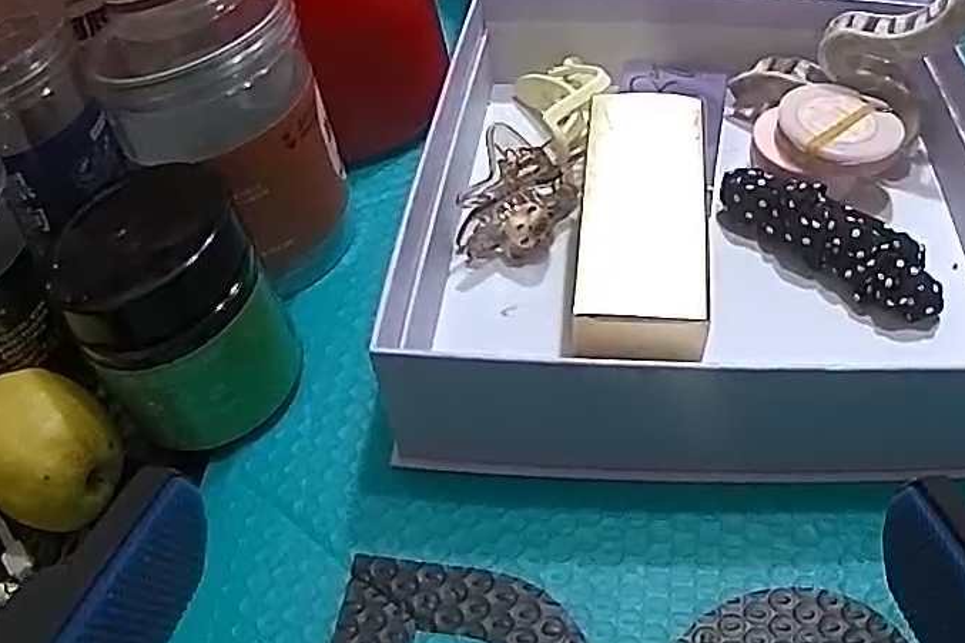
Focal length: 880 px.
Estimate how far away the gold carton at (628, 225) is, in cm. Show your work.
True span ≈ 4.3 cm
Opposite edges: (579, 223), (707, 229)
Span in pixels = √((707 - 579)² + (229 - 223)²) = 128 px
Depth = focal length × true span / span in pixels = 880 × 4.3 / 128 = 29.6 cm
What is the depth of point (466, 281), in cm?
33.7
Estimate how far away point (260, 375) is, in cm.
28.2
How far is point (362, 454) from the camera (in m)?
0.285
